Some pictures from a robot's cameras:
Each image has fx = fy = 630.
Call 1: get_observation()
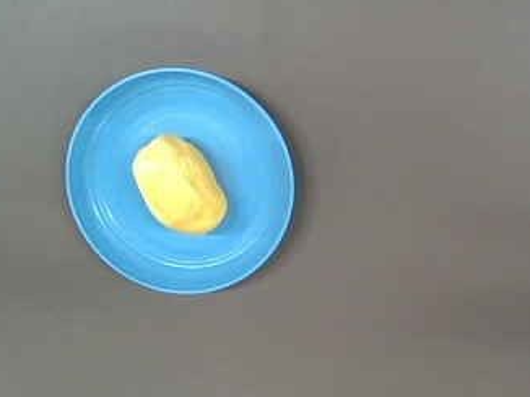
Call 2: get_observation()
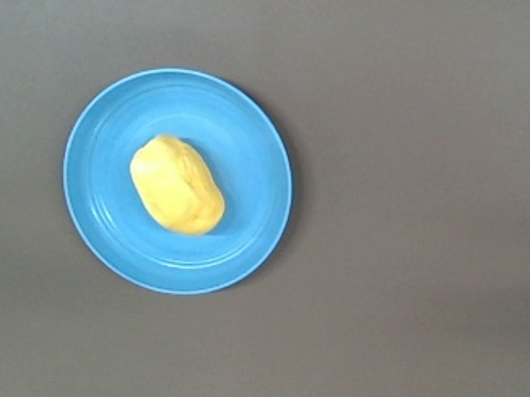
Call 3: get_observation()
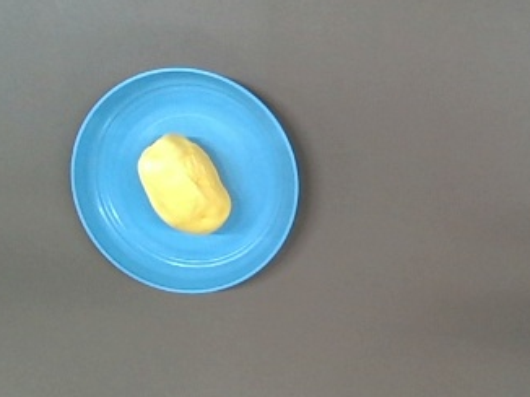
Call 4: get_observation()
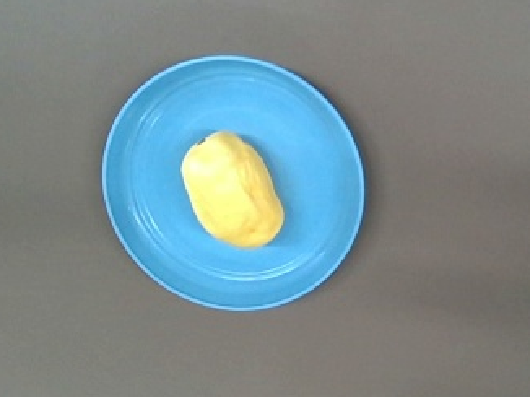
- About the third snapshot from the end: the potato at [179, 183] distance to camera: 51.4cm
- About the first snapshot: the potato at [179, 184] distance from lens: 51.5cm
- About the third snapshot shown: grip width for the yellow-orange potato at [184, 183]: 6.0cm
